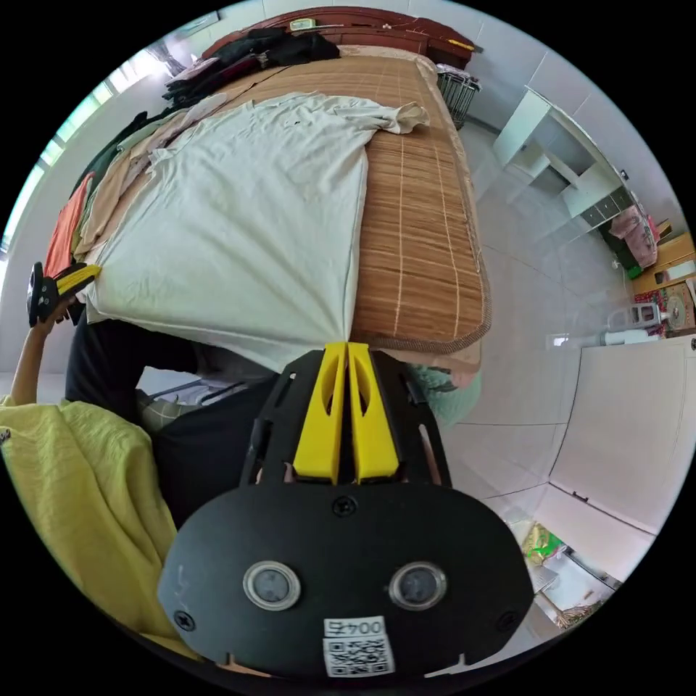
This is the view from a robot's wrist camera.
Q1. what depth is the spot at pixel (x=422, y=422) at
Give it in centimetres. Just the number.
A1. 7.3

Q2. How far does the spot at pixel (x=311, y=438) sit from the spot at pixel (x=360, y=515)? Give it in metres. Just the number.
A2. 0.032

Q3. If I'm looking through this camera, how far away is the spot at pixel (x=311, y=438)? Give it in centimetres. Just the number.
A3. 6.7

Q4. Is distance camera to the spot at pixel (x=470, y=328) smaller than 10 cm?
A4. nope

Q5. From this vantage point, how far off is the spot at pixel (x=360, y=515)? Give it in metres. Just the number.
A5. 0.042

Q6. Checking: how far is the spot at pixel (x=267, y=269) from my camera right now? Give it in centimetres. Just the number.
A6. 19.0

